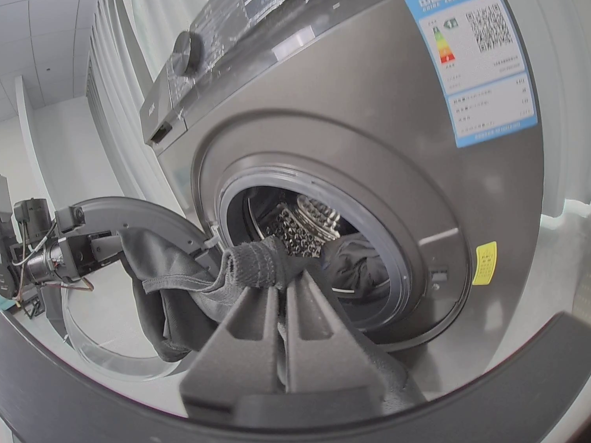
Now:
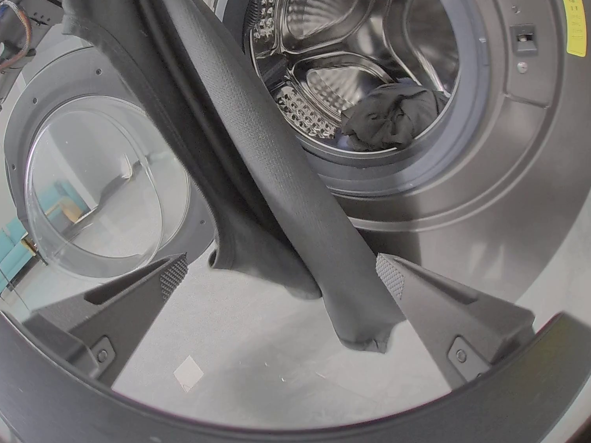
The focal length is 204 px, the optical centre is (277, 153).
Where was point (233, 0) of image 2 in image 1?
[235, 196]
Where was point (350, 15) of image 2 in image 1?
hidden
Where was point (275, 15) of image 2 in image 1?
hidden
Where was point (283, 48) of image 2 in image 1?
hidden
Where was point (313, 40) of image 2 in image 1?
hidden
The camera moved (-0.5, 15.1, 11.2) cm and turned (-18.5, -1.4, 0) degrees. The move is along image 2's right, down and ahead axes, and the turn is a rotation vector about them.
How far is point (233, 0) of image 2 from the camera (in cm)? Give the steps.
Match in image 1: (235, 196)
Lens distortion: too large to triangulate
Depth by eye ≈ 21.0 cm
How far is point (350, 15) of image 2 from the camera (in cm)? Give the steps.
Match in image 1: hidden, so can't triangulate
Depth by eye ≈ 36.9 cm
